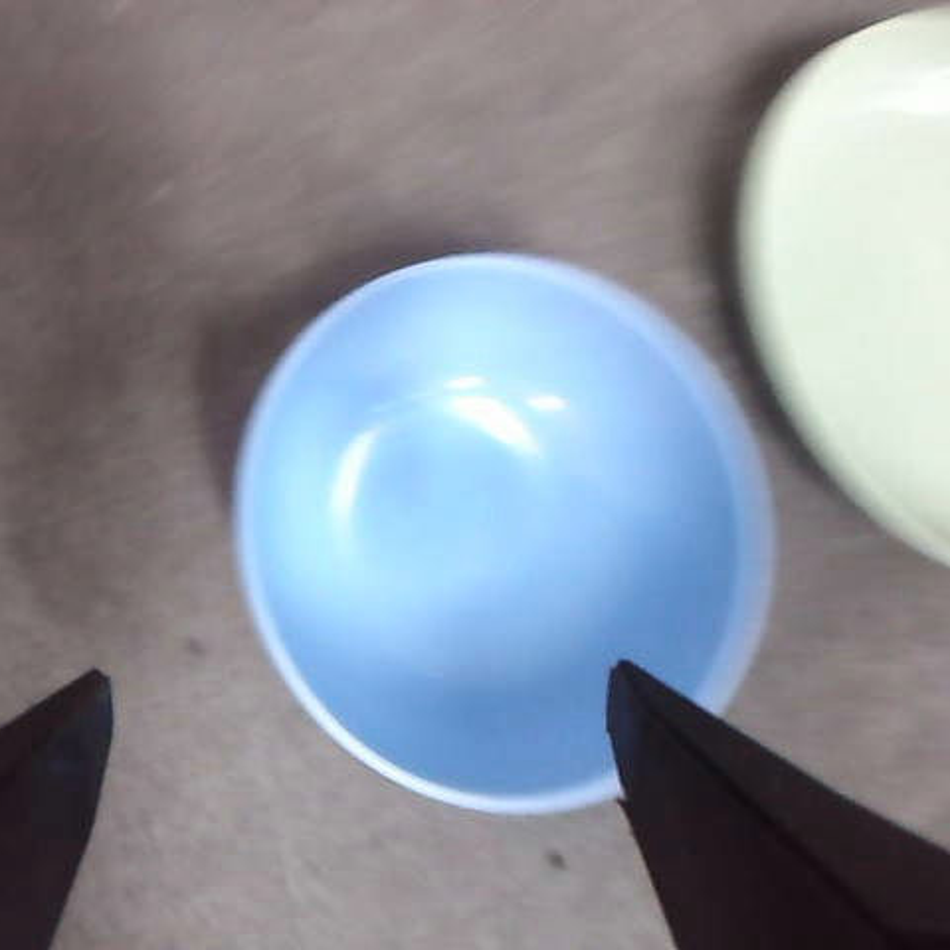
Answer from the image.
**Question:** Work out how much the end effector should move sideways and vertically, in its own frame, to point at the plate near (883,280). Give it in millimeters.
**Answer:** Right 179mm, up 25mm

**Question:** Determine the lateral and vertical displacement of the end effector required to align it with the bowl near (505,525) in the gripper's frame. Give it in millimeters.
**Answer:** Right 42mm, down 37mm

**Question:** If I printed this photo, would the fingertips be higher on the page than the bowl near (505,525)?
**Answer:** No

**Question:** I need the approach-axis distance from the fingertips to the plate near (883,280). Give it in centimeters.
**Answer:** Approx. 21.2cm

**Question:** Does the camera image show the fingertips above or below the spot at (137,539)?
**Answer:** Below

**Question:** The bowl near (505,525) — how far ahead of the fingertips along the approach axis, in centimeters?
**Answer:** Approx. 14.2cm

